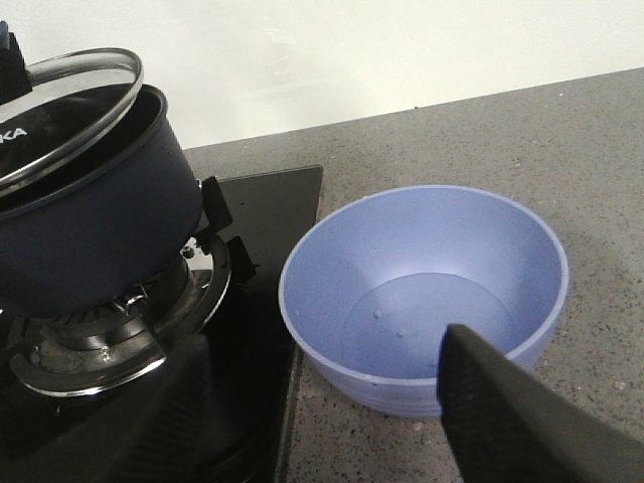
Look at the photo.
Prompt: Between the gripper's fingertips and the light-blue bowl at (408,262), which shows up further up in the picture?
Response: In the picture, the light-blue bowl at (408,262) appears further up.

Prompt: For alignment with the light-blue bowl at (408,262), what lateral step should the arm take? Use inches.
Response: Roughly 2 in to the right.

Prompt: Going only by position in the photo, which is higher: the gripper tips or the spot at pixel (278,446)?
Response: The gripper tips are higher in the photo.

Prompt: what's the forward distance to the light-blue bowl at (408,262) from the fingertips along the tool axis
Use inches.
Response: I'd say 8 in.

